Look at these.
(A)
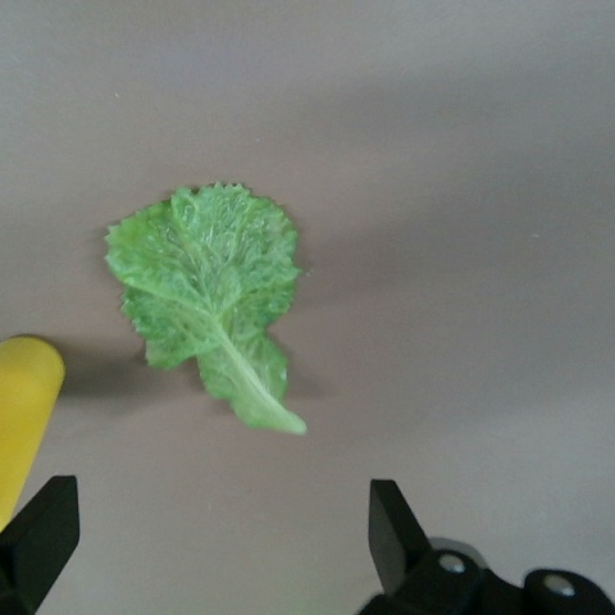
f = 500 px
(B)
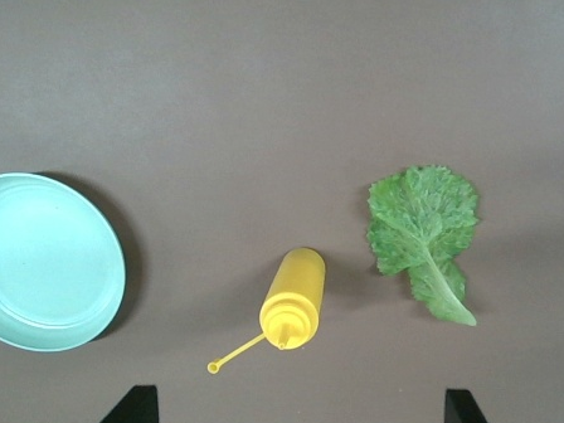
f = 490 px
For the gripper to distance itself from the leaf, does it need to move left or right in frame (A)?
Right
